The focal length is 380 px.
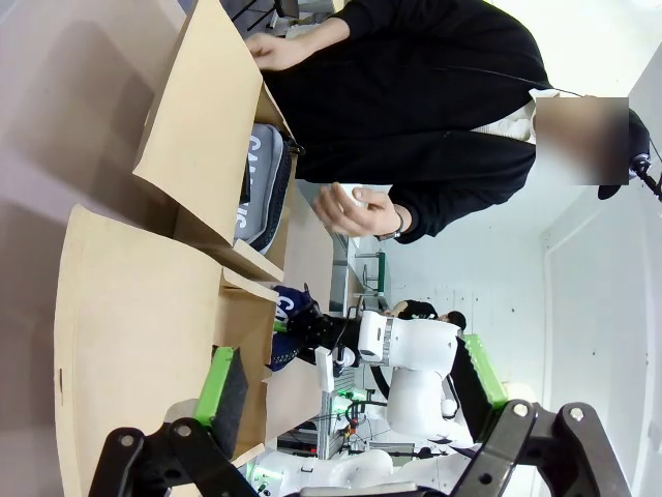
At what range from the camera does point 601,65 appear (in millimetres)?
1894

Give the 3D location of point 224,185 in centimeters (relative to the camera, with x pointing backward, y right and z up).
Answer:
(-38.4, -11.2, 7.2)

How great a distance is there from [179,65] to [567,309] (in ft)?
11.288

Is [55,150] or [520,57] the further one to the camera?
[520,57]

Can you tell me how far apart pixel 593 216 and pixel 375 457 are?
8.891ft

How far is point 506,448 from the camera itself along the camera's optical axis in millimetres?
76

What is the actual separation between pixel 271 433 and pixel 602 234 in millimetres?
2781

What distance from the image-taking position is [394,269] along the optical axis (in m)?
3.726

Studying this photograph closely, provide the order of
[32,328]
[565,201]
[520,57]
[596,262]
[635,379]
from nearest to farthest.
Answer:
[32,328] → [520,57] → [635,379] → [596,262] → [565,201]

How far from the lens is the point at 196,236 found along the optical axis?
0.424 meters

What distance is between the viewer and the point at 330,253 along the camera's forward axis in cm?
124.5

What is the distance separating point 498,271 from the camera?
136.21 inches

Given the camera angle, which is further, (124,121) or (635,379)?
(635,379)

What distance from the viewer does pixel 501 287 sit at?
3.398 metres

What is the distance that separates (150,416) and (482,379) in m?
0.264

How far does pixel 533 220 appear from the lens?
333.1 centimetres

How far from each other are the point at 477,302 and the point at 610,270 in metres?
1.408

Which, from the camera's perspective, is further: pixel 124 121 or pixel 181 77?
pixel 124 121

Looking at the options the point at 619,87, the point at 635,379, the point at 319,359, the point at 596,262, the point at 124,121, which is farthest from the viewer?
the point at 596,262

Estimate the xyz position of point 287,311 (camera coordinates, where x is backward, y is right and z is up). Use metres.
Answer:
(-0.676, -0.080, -0.104)

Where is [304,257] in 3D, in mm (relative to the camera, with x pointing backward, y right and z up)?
(-968, -68, -9)

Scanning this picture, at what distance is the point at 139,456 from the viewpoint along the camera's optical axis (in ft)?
0.267

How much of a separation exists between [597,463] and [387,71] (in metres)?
0.792
